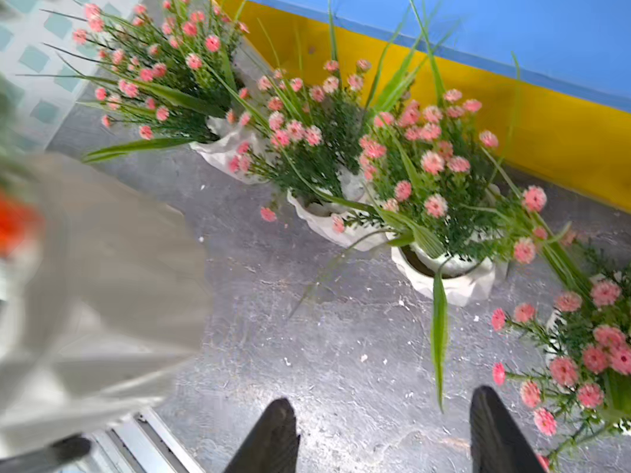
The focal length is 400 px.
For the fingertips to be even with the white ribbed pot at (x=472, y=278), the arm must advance 15.1 centimetres.
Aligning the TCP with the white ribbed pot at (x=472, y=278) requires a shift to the right.
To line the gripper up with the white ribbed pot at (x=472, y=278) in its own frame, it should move 6.3 centimetres right and 6.9 centimetres down.
